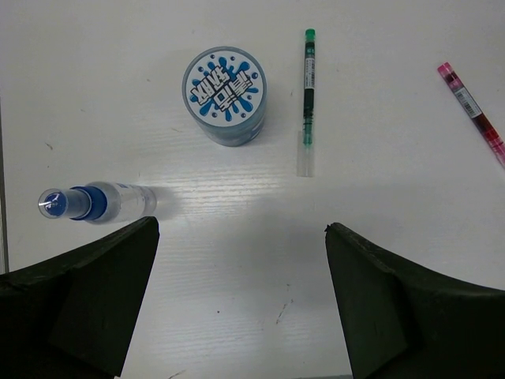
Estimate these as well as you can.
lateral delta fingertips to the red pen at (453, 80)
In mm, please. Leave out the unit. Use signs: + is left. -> -196
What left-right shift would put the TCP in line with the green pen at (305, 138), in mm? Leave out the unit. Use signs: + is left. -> -55
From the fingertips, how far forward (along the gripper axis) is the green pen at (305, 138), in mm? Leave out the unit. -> 145
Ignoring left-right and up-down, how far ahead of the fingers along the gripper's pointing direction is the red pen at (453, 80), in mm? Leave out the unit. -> 187
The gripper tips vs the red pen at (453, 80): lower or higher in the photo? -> lower
